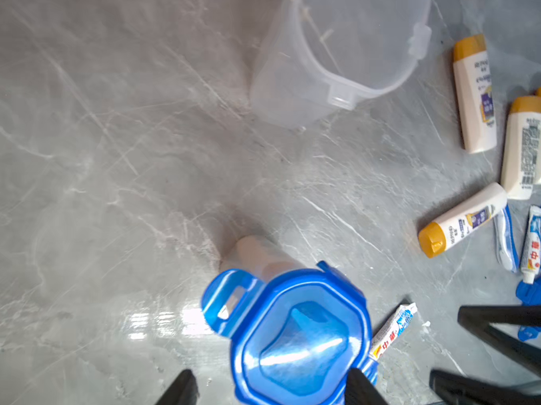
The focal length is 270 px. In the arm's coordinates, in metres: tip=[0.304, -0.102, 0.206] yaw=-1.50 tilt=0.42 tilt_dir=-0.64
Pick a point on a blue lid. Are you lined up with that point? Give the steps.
Blue lid: pixel (298, 326)
Where the gripper would land: (247, 321)
Error right in the picture ~ 0.028 m
Error up in the picture ~ -0.007 m
Picture right, in the arm's axes = (cos(yaw), sin(yaw)) = (cos(-1.50), sin(-1.50)) = (0.071, -0.997)
Picture up, in the arm's axes = (-sin(yaw), cos(yaw)) = (0.997, 0.071)
Move = error right * picture right + error up * picture up = 0.028 * (0.071, -0.997) + (-0.007) * (0.997, 0.071) = (-0.005, -0.028) m
New position = tip + move = (0.304, -0.102) + (-0.005, -0.028) = (0.299, -0.130) m
Length of the move = sqrt((-0.005)**2 + (-0.028)**2) = 0.028 m
Lined up (within 0.02 m)? 0.028 >= 0.02, so no
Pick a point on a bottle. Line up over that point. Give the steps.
Bottle: pixel (471, 56)
Where the gripper would land: (247, 321)
Error right in the picture ~ 0.277 m
Error up in the picture ~ 0.197 m
Picture right, in the arm's axes = (cos(yaw), sin(yaw)) = (cos(-1.50), sin(-1.50)) = (0.071, -0.997)
Picture up, in the arm's axes = (-sin(yaw), cos(yaw)) = (0.997, 0.071)
Move = error right * picture right + error up * picture up = 0.277 * (0.071, -0.997) + 0.197 * (0.997, 0.071) = (0.216, -0.262) m
New position = tip + move = (0.304, -0.102) + (0.216, -0.262) = (0.520, -0.364) m
Length of the move = sqrt(0.216**2 + (-0.262)**2) = 0.340 m
Lined up before the move (within 0.02 m)? 0.340 >= 0.02, so no
